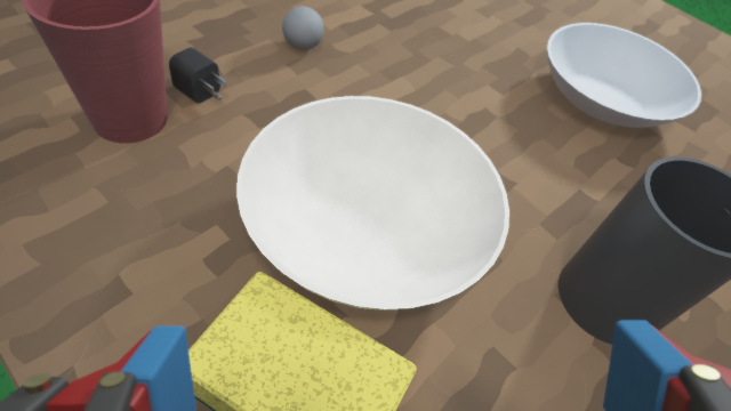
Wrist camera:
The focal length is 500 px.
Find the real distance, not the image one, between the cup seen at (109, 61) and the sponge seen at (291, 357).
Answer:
It's about 22.1 cm.
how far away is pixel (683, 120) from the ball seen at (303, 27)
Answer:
Roughly 39.1 cm.
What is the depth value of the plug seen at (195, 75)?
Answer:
Maybe 40.2 cm.
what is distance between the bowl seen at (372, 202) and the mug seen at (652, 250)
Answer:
Somewhere around 18.6 cm.
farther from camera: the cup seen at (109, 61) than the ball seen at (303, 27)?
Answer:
Nope.
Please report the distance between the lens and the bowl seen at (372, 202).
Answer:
Its depth is about 37.8 cm.
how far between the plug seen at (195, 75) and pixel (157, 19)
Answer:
~7.3 cm
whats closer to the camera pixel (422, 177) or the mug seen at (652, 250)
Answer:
The mug seen at (652, 250) is the nearer one.
